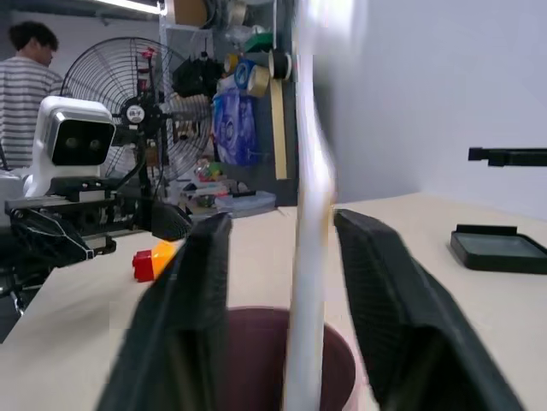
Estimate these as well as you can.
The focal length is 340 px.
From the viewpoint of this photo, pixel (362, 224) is 3.1 in away.
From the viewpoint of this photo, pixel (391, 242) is 2.9 in away.
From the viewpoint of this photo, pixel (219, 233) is 3.1 in away.
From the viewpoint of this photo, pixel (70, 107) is 9.2 in away.
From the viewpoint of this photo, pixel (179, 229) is 10.0 in away.
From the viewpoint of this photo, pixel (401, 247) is 2.8 in away.
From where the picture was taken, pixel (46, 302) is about 15.3 in away.
